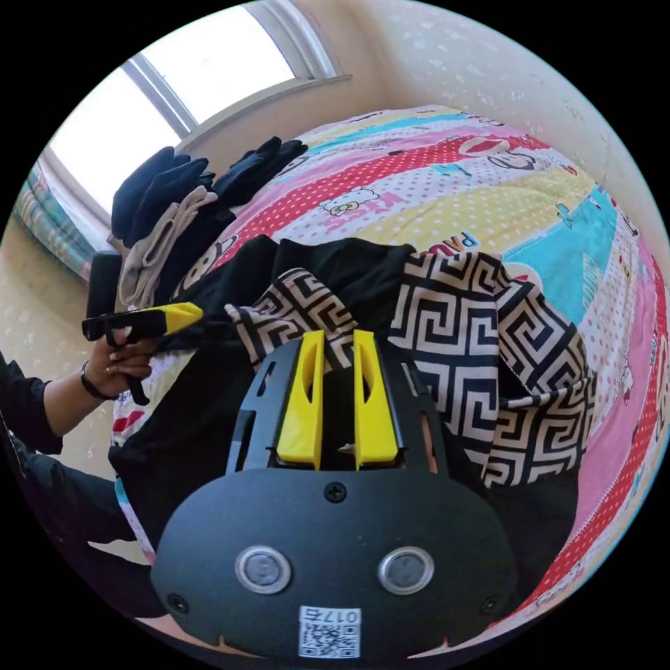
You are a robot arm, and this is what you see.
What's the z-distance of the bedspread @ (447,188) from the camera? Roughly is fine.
0.18m.
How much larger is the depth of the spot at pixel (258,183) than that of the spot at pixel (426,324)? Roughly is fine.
0.22m.
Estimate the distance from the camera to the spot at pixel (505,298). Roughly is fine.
0.11m.
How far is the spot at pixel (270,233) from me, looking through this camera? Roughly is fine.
0.25m.
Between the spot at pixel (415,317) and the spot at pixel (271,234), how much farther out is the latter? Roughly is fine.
0.12m.
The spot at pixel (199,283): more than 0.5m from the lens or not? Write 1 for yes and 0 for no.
0
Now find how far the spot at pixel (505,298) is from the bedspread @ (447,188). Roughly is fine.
0.18m.
